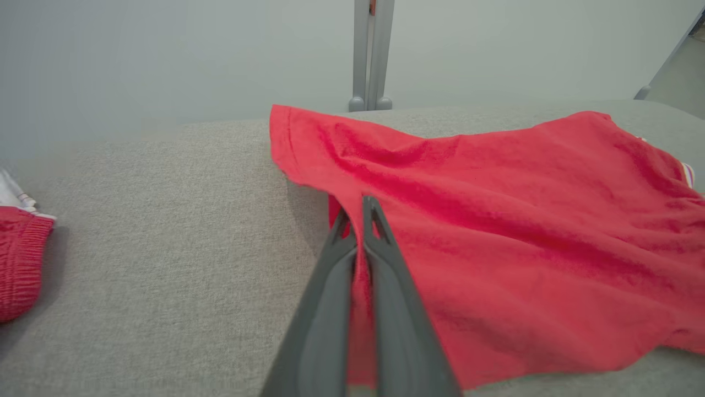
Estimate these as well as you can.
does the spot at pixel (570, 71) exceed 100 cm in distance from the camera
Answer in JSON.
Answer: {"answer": false}
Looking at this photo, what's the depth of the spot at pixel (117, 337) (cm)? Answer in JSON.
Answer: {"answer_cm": 15.6}
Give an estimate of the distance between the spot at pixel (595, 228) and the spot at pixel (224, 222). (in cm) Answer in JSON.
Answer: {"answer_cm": 30.0}
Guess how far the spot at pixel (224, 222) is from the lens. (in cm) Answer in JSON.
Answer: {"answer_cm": 21.5}
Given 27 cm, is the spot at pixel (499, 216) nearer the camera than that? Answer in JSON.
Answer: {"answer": true}
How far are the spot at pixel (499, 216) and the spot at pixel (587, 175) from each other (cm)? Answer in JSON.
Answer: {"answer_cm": 13.0}
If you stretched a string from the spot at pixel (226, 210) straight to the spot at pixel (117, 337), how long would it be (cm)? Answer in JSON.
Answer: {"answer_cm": 10.6}
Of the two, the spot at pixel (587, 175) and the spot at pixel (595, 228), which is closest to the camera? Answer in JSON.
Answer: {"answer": "spot at pixel (595, 228)"}
